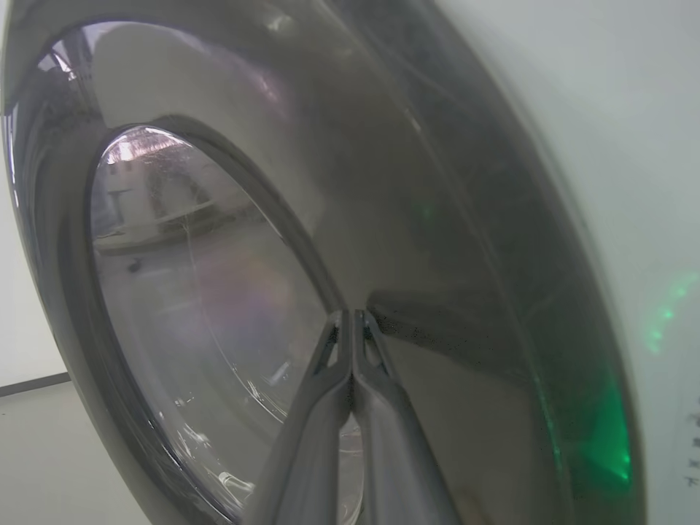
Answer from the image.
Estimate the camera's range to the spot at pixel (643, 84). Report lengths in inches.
About 3.2 in

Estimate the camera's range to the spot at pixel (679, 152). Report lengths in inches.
About 3.1 in

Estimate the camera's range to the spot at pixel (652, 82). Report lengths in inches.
About 3.2 in

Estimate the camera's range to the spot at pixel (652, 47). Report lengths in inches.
About 3.1 in

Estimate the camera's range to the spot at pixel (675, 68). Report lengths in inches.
About 3.1 in

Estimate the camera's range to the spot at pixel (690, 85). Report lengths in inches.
About 3.2 in

